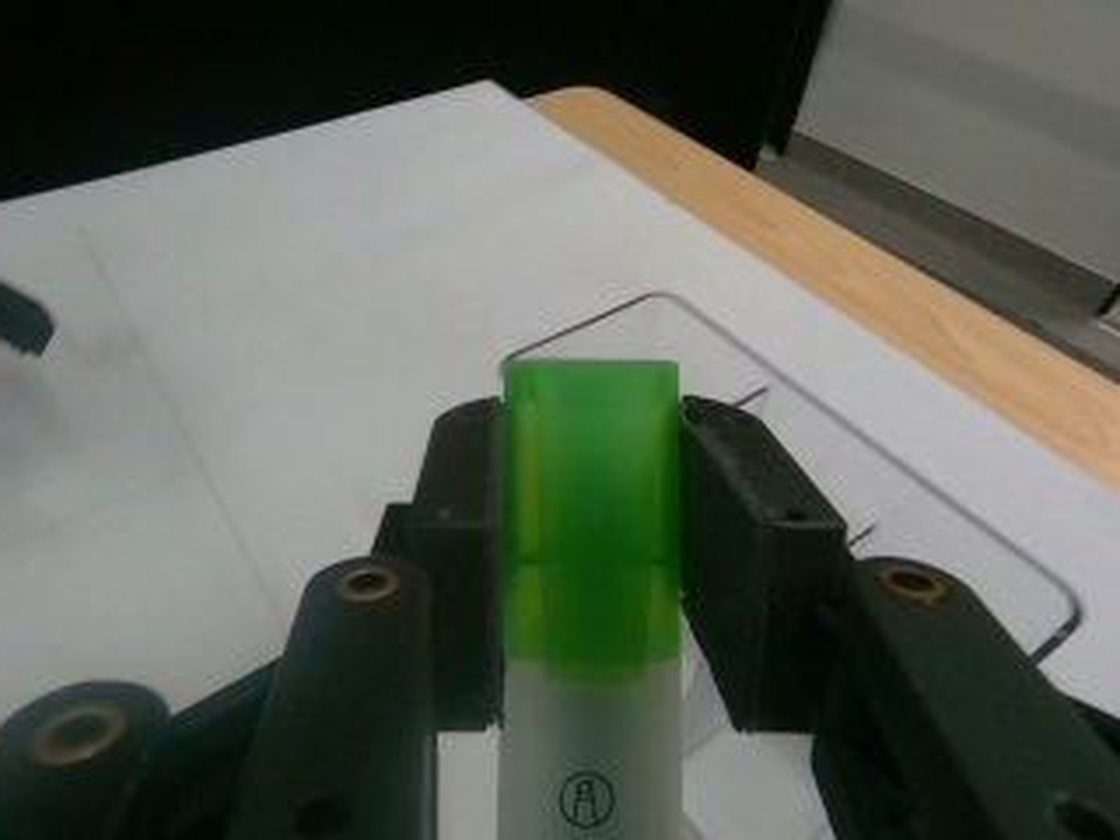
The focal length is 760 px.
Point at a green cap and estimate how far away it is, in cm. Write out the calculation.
Location: (589, 411)
Edge pixels: (591, 362), (591, 677)
Size in pixels = 677 - 362 = 315 px
Physical size ~ 3.4 cm
Distance = focal length * physical size / size in pixels = 760 * 3.4 / 315 = 8.2 cm
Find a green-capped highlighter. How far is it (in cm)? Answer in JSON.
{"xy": [589, 743], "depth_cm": 8.0}
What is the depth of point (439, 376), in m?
0.339
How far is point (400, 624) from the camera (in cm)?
6.3
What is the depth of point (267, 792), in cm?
4.7
